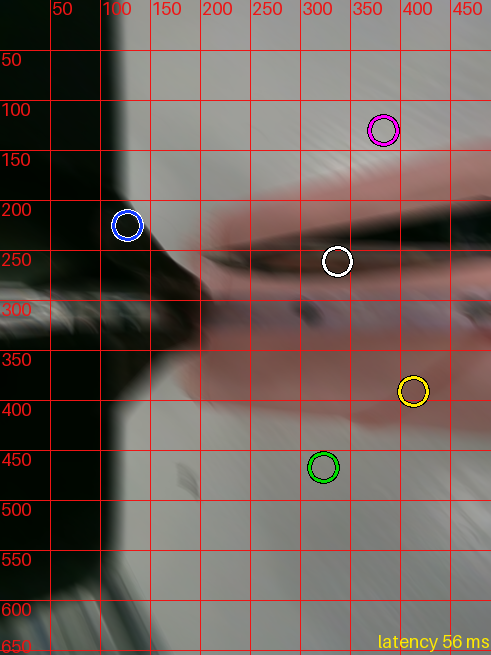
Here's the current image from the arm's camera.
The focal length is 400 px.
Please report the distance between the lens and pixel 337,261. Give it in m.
around 0.129 m

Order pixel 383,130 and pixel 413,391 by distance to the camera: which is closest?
pixel 413,391

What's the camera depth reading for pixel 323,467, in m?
around 0.152 m

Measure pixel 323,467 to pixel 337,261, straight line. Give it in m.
around 0.078 m

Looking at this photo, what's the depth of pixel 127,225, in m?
around 0.079 m

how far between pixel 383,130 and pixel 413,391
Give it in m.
around 0.094 m

